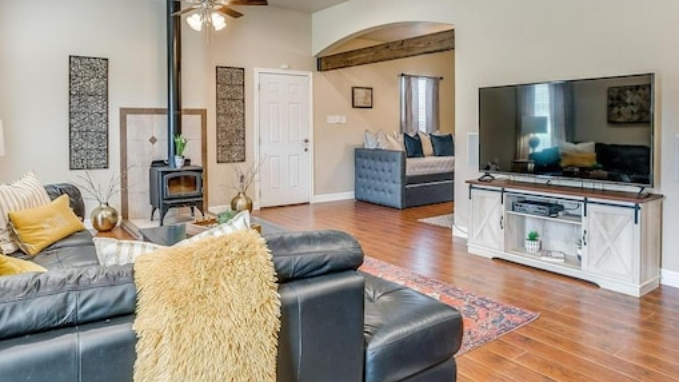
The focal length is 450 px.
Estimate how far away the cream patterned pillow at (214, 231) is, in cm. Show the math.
Endpoints: (174, 245), (251, 225)
Actual size ≈ 29.4 cm
Apparent size = √((251 - 174)² + (245 - 225)²) = 80 px
Depth = focal length × actual size / apparent size = 450 × 29.4 / 80 = 165.4 cm
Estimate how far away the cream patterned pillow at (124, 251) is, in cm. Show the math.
Endpoints: (95, 247), (164, 247)
Actual size ≈ 24.4 cm
Apparent size = 164 - 95 = 69 px
Depth = focal length × actual size / apparent size = 450 × 24.4 / 69 = 159.1 cm
